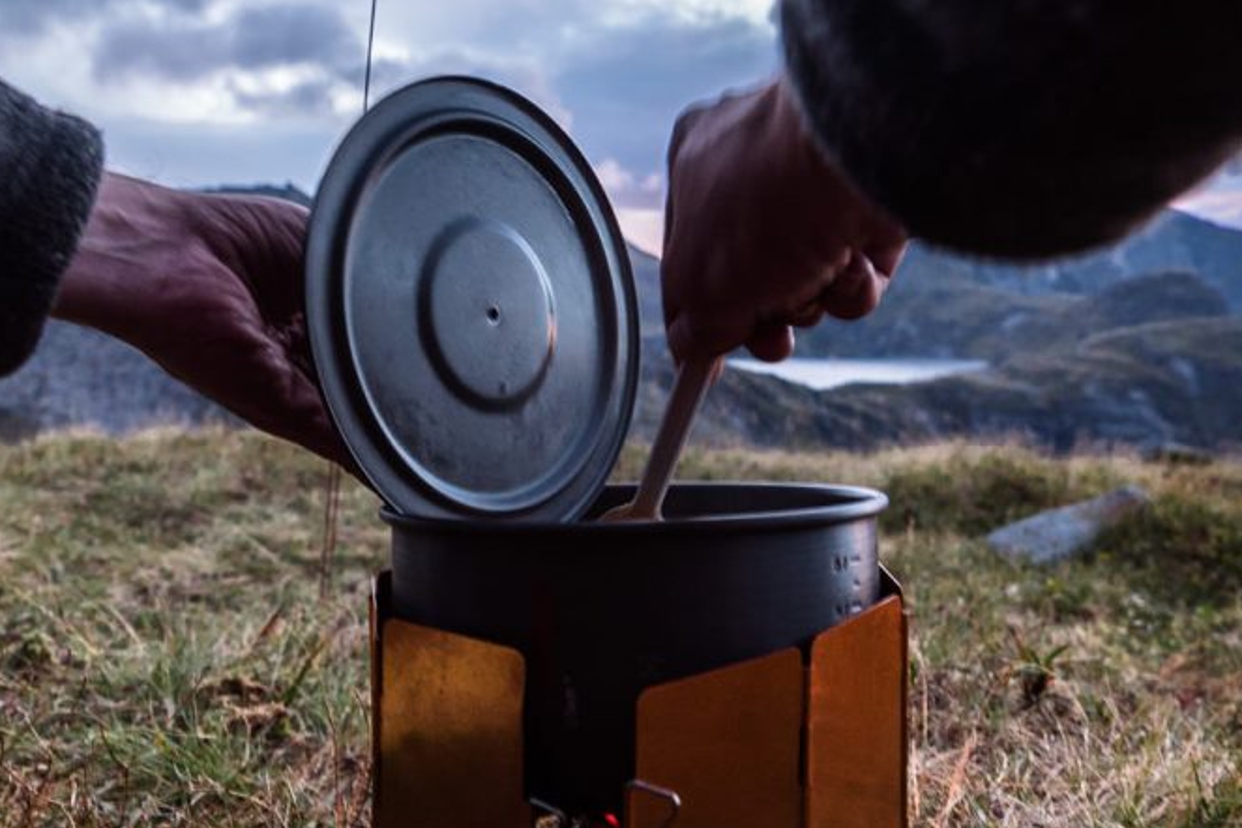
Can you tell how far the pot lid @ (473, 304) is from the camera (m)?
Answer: 0.450 metres
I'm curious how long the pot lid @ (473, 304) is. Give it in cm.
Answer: 14.3 centimetres
